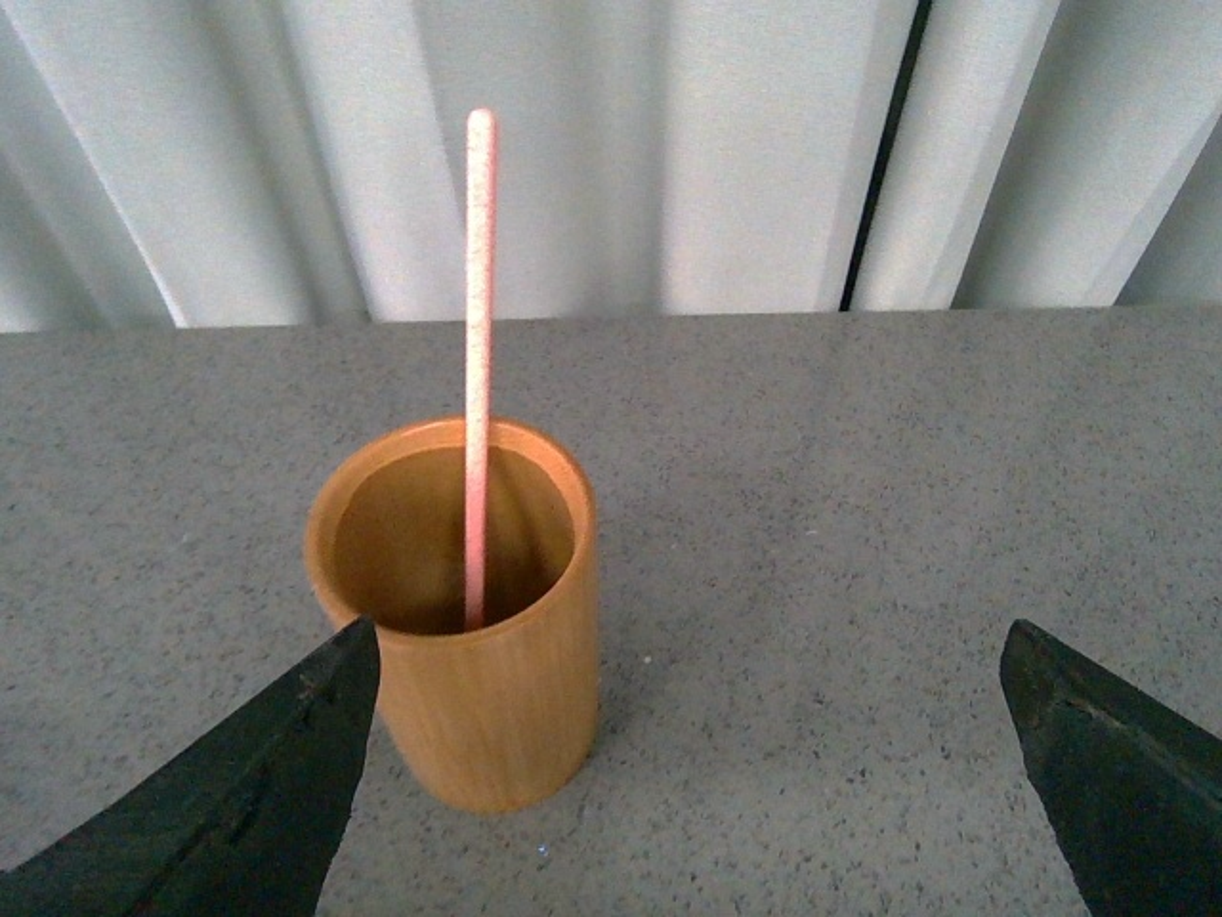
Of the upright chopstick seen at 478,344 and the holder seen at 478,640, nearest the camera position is the holder.
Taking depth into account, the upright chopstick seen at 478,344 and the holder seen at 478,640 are 0.087 meters apart.
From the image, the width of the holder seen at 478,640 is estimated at 0.073 meters.
